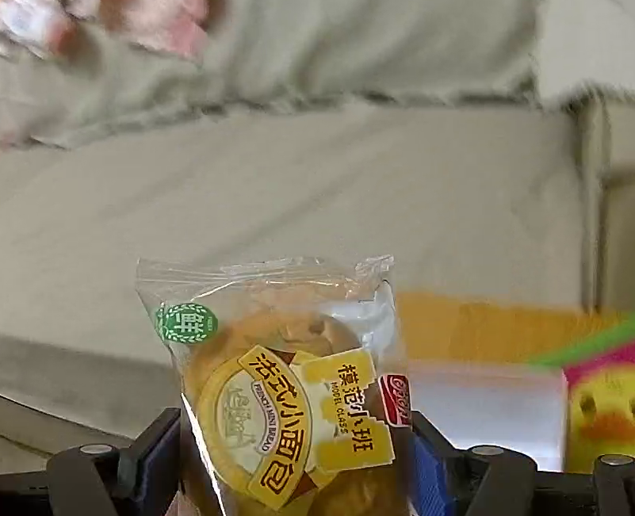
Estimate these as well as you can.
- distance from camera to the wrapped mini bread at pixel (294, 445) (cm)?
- The wrapped mini bread at pixel (294, 445) sits 11.1 cm from the camera.
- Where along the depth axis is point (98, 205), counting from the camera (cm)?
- The estimated depth of point (98, 205) from the camera is 90.3 cm.
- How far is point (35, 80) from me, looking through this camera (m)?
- The depth of point (35, 80) is 1.254 m.
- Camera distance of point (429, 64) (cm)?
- From the lens, point (429, 64) is about 94.6 cm away.
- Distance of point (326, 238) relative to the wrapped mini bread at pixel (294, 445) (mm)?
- The Euclidean distance from the wrapped mini bread at pixel (294, 445) to point (326, 238) measures 579 mm.
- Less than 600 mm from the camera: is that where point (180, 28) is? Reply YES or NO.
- NO
